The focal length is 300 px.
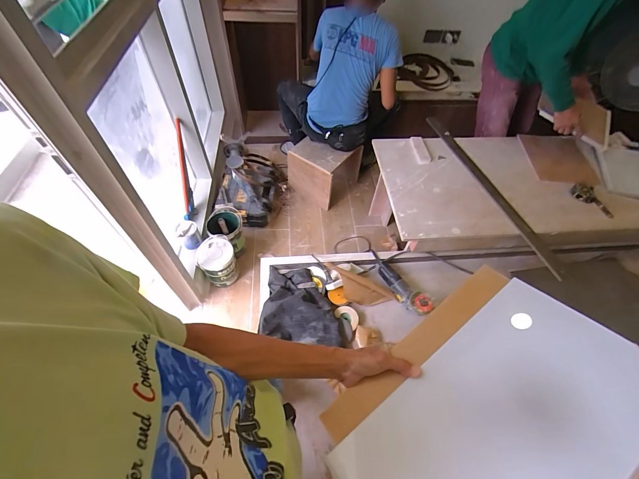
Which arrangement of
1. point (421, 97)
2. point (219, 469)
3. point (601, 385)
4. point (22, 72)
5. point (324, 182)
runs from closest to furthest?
point (219, 469), point (601, 385), point (22, 72), point (324, 182), point (421, 97)

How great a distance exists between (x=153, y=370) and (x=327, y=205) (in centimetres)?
170.2

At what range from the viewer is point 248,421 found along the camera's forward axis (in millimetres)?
382

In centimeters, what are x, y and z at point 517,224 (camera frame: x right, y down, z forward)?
(85.0, -6.4, 127.1)

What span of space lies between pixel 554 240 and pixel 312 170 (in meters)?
1.245

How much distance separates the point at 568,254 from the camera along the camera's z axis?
1431 millimetres

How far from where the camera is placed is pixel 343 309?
3.694ft

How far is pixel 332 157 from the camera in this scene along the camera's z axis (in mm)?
1793

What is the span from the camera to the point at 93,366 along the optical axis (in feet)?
0.624

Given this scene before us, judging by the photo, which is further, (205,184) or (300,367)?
(205,184)

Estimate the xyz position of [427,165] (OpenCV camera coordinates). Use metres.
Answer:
(0.521, -0.357, 1.431)

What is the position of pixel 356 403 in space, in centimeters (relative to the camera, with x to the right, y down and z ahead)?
(5.9, 25.8, 46.5)

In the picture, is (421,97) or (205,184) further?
(421,97)

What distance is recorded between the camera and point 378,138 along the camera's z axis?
5.038 feet

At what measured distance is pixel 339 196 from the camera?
200.1cm

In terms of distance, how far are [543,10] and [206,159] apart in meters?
1.779

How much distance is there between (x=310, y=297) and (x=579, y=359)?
31.82 inches

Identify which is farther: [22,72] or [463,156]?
[463,156]

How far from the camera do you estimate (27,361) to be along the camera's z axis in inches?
6.25

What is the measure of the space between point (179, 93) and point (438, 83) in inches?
74.22

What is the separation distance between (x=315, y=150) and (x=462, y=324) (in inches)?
59.32

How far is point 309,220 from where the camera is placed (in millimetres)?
1888

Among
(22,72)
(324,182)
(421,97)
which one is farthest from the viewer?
(421,97)
